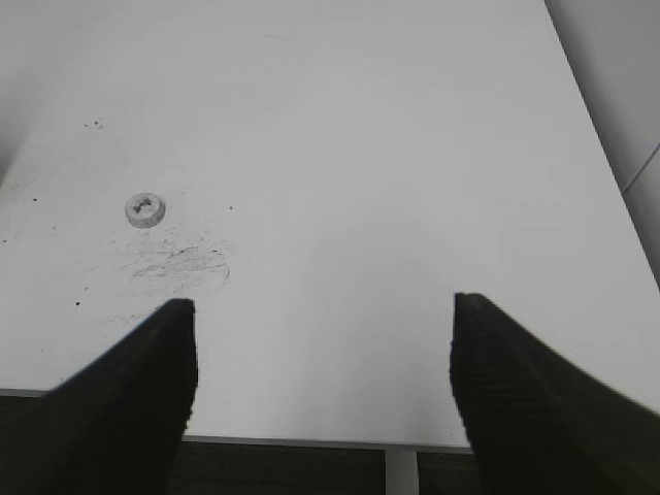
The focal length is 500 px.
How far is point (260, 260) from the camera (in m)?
0.406
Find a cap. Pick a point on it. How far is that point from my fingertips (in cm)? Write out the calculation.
Where the fingertips would meet: at (327, 334), depth ≈ 12.1 cm
Cap: at (144, 209), depth ≈ 41.8 cm
Forward = object depth - fingertip depth = 41.8 - 12.1 = 29.7 cm
Right of the fingertips ≈ -15.3 cm
Down from the fingertips ≈ -4.1 cm
Distance = √(forward² + right² + down²) = √(29.7² + (-15.3)² + (-4.1)²) = 33.7 cm
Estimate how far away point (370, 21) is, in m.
0.610
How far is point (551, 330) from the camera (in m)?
0.379
